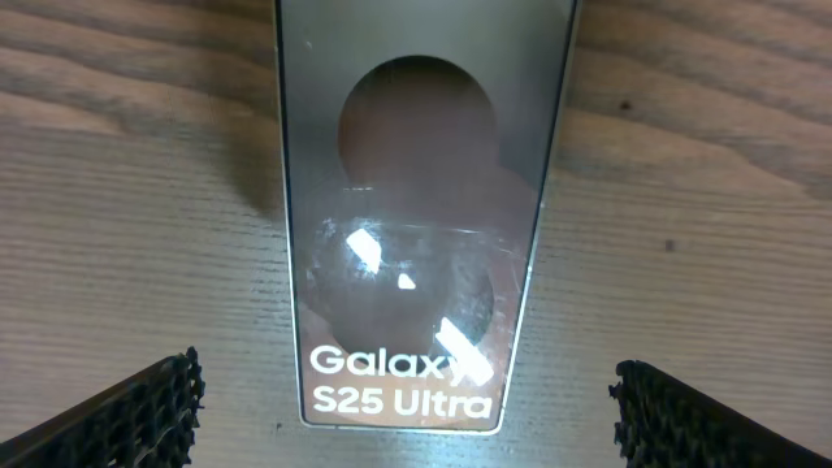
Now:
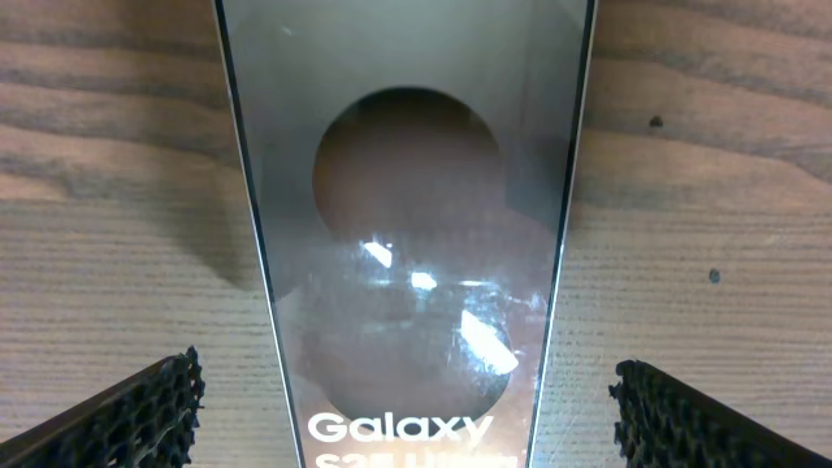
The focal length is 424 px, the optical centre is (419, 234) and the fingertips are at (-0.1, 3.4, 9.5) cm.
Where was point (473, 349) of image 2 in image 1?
[462, 291]
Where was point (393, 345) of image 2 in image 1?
[391, 284]
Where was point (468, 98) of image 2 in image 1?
[472, 70]
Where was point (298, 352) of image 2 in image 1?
[308, 288]
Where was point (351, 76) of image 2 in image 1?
[379, 44]
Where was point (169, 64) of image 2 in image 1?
[225, 22]
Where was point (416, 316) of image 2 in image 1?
[414, 258]
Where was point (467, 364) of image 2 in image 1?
[455, 306]
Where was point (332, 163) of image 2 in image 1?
[356, 117]
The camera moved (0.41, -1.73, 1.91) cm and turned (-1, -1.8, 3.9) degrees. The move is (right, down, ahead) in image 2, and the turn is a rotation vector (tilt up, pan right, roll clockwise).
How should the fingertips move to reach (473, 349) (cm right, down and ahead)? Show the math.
Match in image 1: (462, 291)
Lens distortion: small
Without the rotation = (462, 291) rotated by (1, 1.8, -3.9) degrees = (479, 280)
Parallax in y = 280 - 349 = -69 px
Pixels from centre = 280 - 234 = 46 px
Depth = (focal length * move down - pixels from centre * move ahead) / parallax = (424 * (-1.73) - 46 * 1.91) / (-69) = (-733.52 - 87.86) / (-69) = -821.38 / (-69) = 11.9 cm
Right of the camera = (x - centre x) * depth / focal length = (473 - 419) * 11.9 / 424 = 1.5 cm
Down from the camera = (y - centre y) * depth / focal length = (349 - 234) * 11.9 / 424 = 3.2 cm
Offset = (right, down, depth) - fingertips = (1.5, 3.2, 11.9) - (-0.1, 3.4, 9.5) = (1.6, -0.2, 2.4) cm
Would closing now pinch that exact spot? no
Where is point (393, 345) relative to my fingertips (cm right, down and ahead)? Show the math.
Match in image 1: (391, 284)
Lens distortion: small
Without the rotation = (391, 284) rotated by (1, 1.8, -3.9) degrees = (408, 278)
Parallax in y = 278 - 345 = -67 px
Pixels from centre = 278 - 234 = 44 px
Depth = (focal length * move down - pixels from centre * move ahead) / parallax = (424 * (-1.73) - 44 * 1.91) / (-67) = (-733.52 - 84.04) / (-67) = -817.56 / (-67) = 12.2 cm
Right of the camera = (x - centre x) * depth / focal length = (393 - 419) * 12.2 / 424 = -0.7 cm
Down from the camera = (y - centre y) * depth / focal length = (345 - 234) * 12.2 / 424 = 3.2 cm
Offset = (right, down, depth) - fingertips = (-0.7, 3.2, 12.2) - (-0.1, 3.4, 9.5) = (-0.6, -0.2, 2.7) cm
Would closing now pinch that exact spot? no
